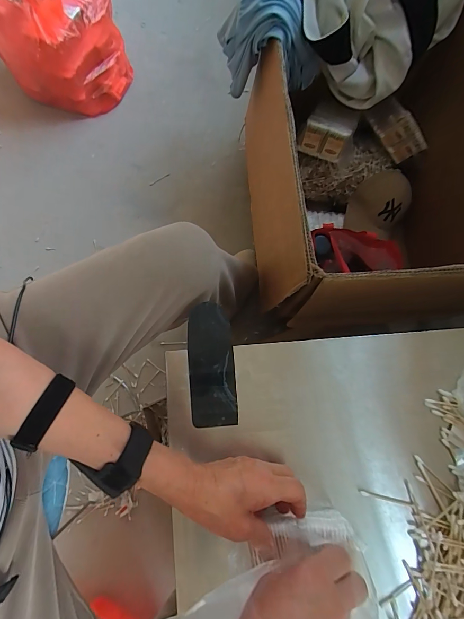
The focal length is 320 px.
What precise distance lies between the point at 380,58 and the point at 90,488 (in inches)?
47.22

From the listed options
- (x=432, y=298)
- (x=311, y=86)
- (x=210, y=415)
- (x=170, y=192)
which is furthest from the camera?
(x=170, y=192)

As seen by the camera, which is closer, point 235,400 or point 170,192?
point 235,400

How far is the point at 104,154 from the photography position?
1.02m

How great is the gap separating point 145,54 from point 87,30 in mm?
309

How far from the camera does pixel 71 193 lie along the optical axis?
963mm

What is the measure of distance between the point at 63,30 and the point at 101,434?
1041 mm

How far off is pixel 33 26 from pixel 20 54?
10.7cm

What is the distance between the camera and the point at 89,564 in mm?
764

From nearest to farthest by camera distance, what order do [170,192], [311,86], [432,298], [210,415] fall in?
1. [210,415]
2. [432,298]
3. [311,86]
4. [170,192]

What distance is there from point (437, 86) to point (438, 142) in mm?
122

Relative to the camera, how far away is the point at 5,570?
32.6cm

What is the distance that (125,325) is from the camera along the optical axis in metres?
0.40

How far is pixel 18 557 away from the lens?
0.35 meters

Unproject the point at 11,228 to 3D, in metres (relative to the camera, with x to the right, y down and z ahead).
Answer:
(-0.680, -0.249, 0.936)

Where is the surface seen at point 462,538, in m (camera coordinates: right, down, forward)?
(0.260, 0.261, 0.402)

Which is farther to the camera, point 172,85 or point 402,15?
point 172,85

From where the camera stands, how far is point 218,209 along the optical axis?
1.00 meters

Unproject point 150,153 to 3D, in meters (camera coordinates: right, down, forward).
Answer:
(-0.269, -0.509, 1.021)

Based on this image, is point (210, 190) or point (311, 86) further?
point (210, 190)

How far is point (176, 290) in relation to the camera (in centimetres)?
42.2

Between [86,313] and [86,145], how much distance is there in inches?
34.75

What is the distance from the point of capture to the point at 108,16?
2.886ft
